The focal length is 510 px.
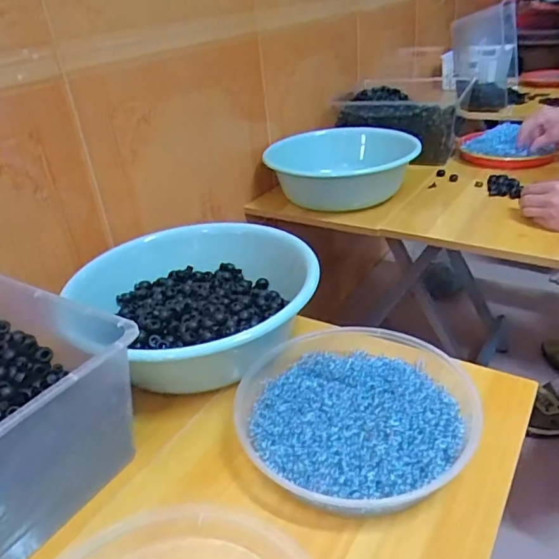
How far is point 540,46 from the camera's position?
1.944 metres

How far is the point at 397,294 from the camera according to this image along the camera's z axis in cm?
121.3

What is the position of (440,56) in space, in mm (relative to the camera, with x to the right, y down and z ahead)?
(512, -709, 1616)

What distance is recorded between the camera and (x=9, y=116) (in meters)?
0.583

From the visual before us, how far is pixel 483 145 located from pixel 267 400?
0.803 metres

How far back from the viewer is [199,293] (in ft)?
2.141

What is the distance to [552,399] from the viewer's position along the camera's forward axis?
3.483 ft

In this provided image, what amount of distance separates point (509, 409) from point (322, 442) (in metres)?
0.198

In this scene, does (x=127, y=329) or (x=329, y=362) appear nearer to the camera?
(x=127, y=329)

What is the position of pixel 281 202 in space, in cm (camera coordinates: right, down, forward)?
(0.3, -15.2, 99.9)

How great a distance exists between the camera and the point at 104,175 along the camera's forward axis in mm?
729

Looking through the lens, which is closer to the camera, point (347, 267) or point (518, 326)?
point (518, 326)

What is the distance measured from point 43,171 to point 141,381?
30.8 cm

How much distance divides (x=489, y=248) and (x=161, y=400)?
0.549 meters

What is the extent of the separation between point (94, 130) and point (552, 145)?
2.866 ft

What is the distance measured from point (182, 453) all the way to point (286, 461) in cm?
11.3

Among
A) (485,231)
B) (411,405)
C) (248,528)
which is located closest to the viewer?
(248,528)

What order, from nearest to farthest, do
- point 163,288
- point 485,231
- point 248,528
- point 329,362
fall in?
1. point 248,528
2. point 329,362
3. point 163,288
4. point 485,231

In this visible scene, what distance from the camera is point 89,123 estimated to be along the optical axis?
2.257 ft

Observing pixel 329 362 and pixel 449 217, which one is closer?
pixel 329 362

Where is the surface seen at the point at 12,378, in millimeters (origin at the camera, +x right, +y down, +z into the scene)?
(-272, 100, 517)

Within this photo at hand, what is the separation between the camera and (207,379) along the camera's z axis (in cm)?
55.0

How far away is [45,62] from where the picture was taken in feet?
1.971
